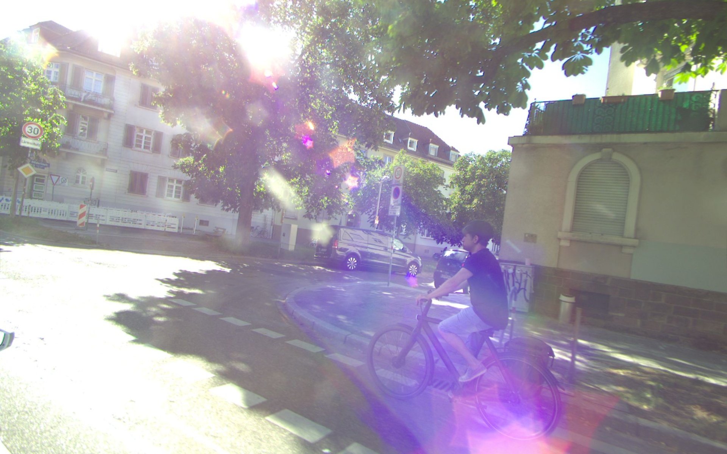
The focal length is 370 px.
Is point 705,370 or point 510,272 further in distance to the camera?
point 705,370

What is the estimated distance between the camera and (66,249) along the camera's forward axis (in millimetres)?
11411

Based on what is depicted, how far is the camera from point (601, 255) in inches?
327

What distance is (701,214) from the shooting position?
7.46m

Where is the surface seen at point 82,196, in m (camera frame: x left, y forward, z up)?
(20.73, 27.43, 2.87)

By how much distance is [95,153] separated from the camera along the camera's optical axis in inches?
1088

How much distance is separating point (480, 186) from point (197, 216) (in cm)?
2302

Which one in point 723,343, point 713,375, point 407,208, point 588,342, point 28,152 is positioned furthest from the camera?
point 407,208

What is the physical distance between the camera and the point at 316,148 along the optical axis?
18.1 meters

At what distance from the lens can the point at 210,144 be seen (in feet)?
48.0

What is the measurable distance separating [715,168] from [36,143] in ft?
67.1

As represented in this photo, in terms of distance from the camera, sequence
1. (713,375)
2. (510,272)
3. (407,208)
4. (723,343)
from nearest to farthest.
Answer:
(510,272) < (713,375) < (723,343) < (407,208)

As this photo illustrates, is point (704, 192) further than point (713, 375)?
Yes

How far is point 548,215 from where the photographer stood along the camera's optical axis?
8.84 m

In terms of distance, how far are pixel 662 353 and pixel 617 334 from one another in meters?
1.30

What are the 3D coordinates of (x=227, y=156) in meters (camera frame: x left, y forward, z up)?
(6.00, 16.33, 3.39)

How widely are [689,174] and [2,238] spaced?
61.2 ft

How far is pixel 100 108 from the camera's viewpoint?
89.3ft

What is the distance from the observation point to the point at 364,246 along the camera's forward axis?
53.8 ft

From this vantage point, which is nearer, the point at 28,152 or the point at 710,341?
the point at 710,341

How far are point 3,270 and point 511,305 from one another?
29.2 ft

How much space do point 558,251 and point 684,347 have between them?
2.83 meters

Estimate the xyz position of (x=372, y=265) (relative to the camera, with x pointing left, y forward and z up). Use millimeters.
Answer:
(-299, 16600, -1200)
